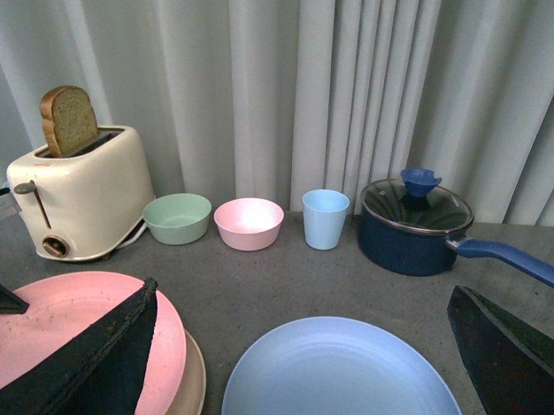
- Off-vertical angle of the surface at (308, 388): 88 degrees
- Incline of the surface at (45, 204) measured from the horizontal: 88 degrees
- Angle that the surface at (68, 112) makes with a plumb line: 3 degrees
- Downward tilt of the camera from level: 30 degrees
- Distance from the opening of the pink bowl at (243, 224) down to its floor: 4.2 cm
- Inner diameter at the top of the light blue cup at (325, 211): 7.2 cm
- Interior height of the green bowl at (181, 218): 3.7 cm
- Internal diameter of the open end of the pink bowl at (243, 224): 11.1 cm
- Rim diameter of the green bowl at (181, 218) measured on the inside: 11.2 cm
